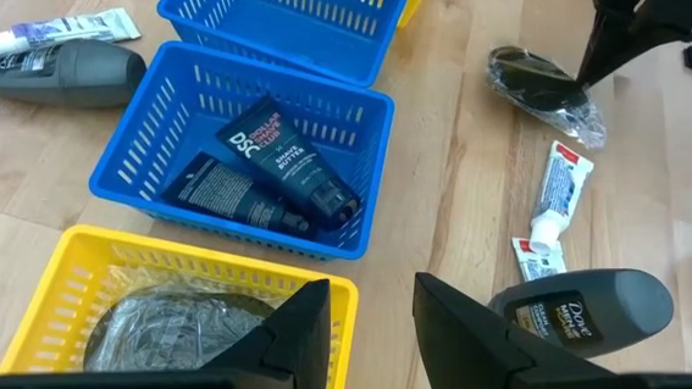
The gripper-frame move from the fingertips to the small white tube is 21 cm to the left, 9 cm up and 22 cm forward.
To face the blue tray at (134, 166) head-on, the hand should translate 13 cm to the left and 0 cm up.
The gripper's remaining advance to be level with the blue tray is 13 cm.
